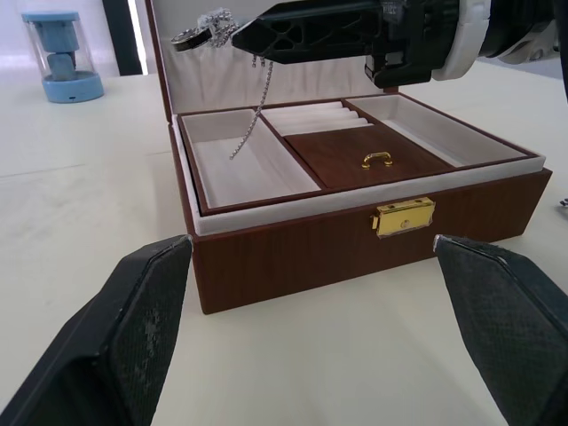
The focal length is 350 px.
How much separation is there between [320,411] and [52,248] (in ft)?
0.65

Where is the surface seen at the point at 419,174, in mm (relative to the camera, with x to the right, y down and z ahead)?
(77, -21, 197)

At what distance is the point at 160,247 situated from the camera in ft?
0.28

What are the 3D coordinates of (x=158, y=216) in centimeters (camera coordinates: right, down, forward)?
(-9.3, 0.4, 26.4)

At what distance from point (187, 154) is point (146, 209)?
0.248ft

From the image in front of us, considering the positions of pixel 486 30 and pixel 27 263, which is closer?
pixel 486 30

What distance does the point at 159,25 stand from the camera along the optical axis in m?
0.29

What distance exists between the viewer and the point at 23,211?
10.63 inches

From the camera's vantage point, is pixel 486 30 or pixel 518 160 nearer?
pixel 486 30

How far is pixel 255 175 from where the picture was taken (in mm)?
270

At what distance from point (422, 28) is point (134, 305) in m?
0.16

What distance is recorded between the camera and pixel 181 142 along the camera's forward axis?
0.780ft

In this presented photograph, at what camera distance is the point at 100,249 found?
23.1 cm

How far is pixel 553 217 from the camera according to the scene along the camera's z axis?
0.26 metres

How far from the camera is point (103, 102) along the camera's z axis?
0.52m

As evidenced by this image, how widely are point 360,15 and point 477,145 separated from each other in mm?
160

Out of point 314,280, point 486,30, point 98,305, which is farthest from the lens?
point 314,280
